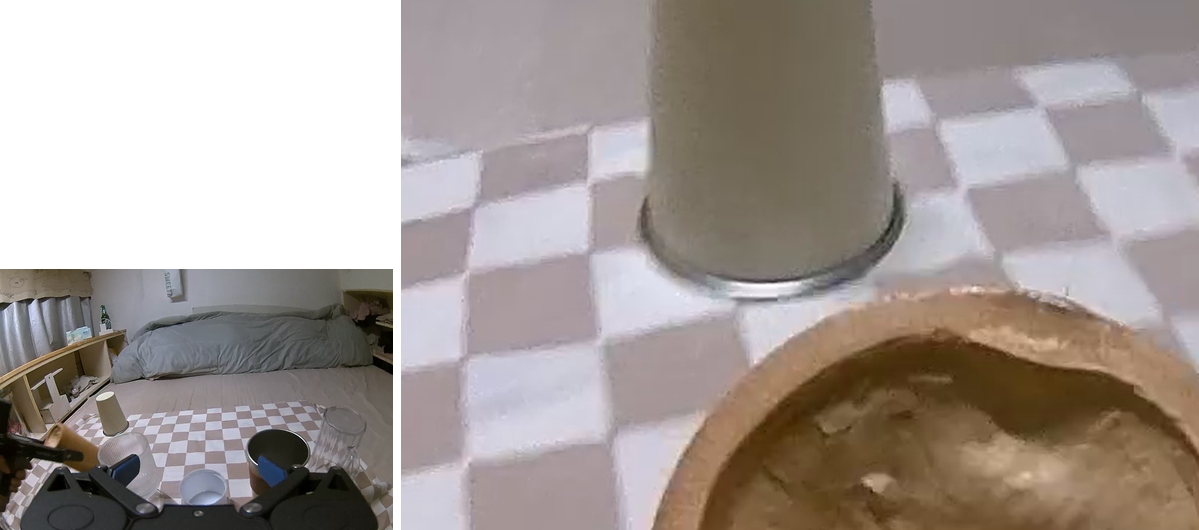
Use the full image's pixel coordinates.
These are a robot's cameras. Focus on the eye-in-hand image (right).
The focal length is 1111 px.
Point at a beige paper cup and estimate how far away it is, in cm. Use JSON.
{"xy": [769, 93], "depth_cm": 28.9}
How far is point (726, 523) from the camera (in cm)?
11.8
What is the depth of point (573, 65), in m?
0.540
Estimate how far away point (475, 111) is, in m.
0.498
